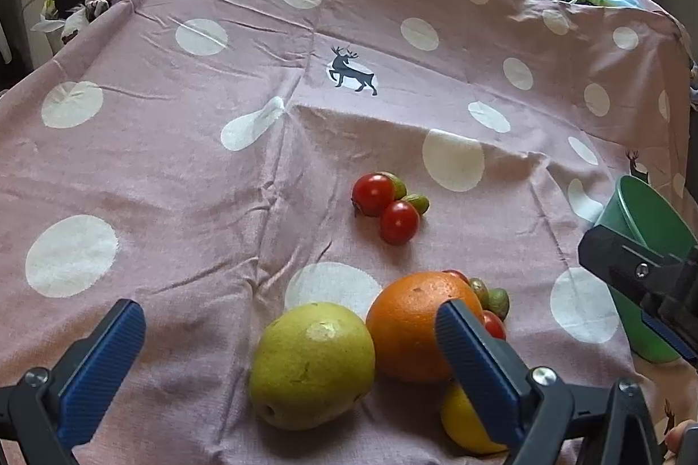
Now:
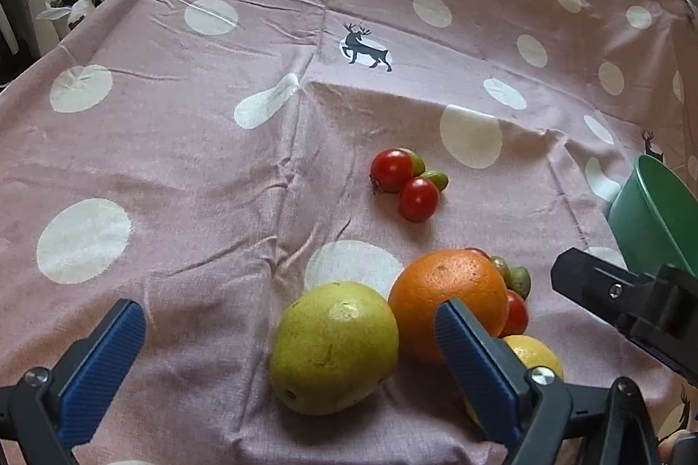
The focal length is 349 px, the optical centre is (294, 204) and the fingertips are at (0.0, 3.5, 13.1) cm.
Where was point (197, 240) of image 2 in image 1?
[181, 259]
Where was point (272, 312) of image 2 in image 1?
[252, 330]
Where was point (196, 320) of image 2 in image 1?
[179, 336]
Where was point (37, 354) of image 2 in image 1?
[27, 364]
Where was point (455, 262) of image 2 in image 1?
[431, 284]
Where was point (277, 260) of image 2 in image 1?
[258, 281]
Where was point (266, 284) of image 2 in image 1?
[248, 304]
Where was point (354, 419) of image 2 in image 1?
[331, 435]
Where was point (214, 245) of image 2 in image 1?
[198, 265]
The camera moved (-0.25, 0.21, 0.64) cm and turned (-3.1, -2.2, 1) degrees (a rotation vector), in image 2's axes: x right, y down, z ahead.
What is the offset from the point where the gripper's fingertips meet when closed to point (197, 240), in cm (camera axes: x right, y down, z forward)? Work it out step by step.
In image 1: (181, 259)
Lens distortion: small
Corrected for the turn = (181, 259) rotated by (3.1, 2.2, -1) degrees = (197, 241)
Disparity in y = 241 - 240 = 1 px, too small to triangulate
Depth by eye ≈ 19.4 cm
Right of the camera ≈ -5.6 cm
Down from the camera ≈ 2.1 cm
Offset = (right, down, depth) - fingertips = (-5.6, 2.1, 19.4) - (0.0, 3.5, 13.1) = (-5.6, -1.4, 6.3) cm
Between the fingers? no
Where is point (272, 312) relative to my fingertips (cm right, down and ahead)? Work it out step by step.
In image 1: (252, 330)
Lens distortion: small
Corrected for the turn = (252, 330) rotated by (3.1, 2.2, -1) degrees = (268, 309)
Disparity in x = 268 - 272 = -4 px, too small to triangulate
Depth by eye ≈ 15.9 cm
Right of the camera ≈ -1.1 cm
Down from the camera ≈ 5.1 cm
Offset = (right, down, depth) - fingertips = (-1.1, 5.1, 15.9) - (0.0, 3.5, 13.1) = (-1.1, 1.6, 2.8) cm
Between the fingers? no
